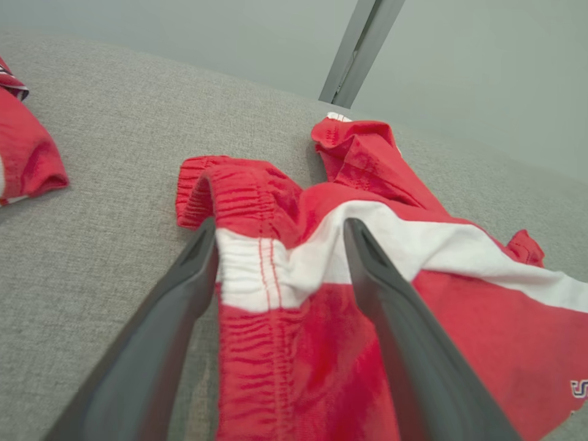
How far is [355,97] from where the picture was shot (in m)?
0.64

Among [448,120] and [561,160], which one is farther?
[561,160]

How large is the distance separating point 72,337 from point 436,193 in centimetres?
27.4

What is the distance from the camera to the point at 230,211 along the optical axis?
0.321ft

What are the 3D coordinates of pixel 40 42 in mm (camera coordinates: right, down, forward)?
(-234, -165, 248)

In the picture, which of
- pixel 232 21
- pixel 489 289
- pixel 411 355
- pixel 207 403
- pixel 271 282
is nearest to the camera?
pixel 411 355

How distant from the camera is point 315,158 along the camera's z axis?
0.798ft

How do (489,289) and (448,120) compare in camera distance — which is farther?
(448,120)

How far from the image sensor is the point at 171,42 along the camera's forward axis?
0.52 metres

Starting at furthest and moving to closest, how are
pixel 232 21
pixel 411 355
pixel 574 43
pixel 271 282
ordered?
1. pixel 574 43
2. pixel 232 21
3. pixel 271 282
4. pixel 411 355

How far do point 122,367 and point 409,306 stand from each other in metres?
0.06

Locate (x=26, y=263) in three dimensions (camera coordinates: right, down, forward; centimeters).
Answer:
(-11.7, 1.9, 12.2)

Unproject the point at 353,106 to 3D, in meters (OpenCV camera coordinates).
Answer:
(0.129, -0.249, 0.657)

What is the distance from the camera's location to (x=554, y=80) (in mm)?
646

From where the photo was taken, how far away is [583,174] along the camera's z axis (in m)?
0.83

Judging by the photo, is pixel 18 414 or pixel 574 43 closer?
pixel 18 414

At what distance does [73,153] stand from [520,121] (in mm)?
876

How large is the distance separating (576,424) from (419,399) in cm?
19.0

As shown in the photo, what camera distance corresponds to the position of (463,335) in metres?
0.14

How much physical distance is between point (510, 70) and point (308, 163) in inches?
25.35

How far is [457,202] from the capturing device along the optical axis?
0.900 ft

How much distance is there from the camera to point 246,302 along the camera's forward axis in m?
0.08

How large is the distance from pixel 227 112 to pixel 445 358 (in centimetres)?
23.9
